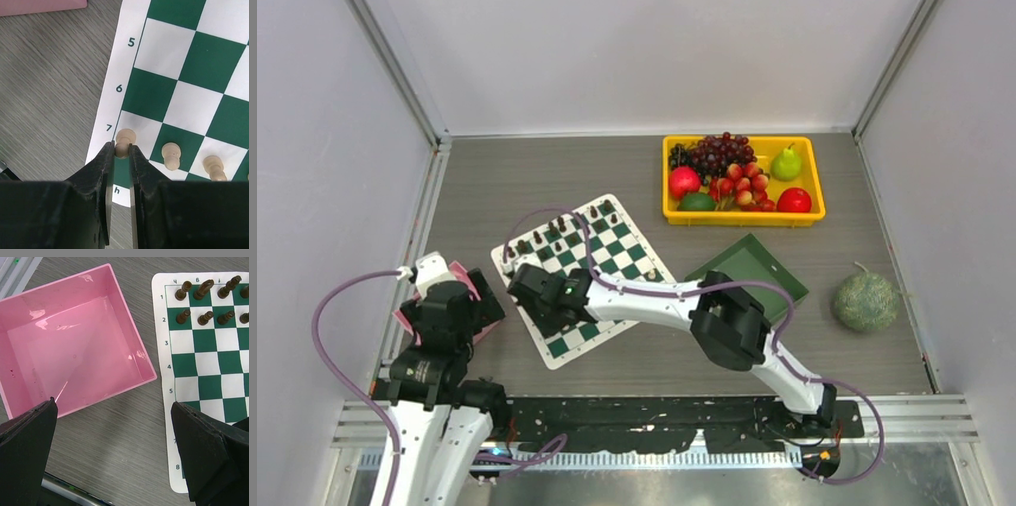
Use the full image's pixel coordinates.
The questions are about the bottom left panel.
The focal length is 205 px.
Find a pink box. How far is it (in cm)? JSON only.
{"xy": [67, 350], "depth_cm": 29.7}
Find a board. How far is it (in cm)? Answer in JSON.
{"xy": [228, 360], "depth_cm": 31.5}
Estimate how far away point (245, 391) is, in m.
0.31
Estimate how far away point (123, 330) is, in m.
0.30
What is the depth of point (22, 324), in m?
0.29
